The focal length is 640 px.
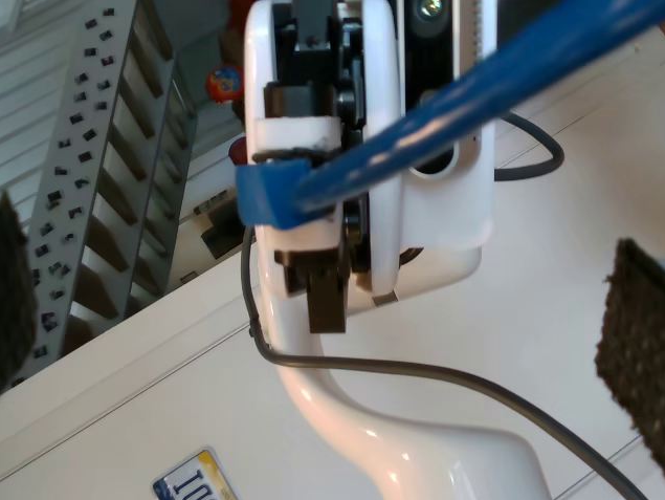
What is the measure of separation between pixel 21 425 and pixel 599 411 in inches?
53.27

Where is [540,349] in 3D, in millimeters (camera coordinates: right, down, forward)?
(490, 234, 1502)

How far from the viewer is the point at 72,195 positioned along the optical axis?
9.925 ft

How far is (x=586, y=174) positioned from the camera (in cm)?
166.4

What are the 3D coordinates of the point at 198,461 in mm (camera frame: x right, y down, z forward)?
(-303, 478, 1456)

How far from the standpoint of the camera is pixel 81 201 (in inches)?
118.93

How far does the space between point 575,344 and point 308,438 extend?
25.99 inches

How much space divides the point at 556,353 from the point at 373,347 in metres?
0.428

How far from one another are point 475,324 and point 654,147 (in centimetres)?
69.5

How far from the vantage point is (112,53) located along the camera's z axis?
3.014 m

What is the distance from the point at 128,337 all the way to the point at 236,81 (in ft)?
7.866

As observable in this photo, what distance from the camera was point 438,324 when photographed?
1542mm

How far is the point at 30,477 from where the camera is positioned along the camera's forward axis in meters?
1.493

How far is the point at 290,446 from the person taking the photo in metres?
1.451

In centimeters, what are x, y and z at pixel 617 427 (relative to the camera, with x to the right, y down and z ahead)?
(63.8, 39.7, 143.4)

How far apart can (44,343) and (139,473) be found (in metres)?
1.597

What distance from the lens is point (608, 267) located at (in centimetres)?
156.7

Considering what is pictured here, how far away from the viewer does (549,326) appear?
1520 millimetres
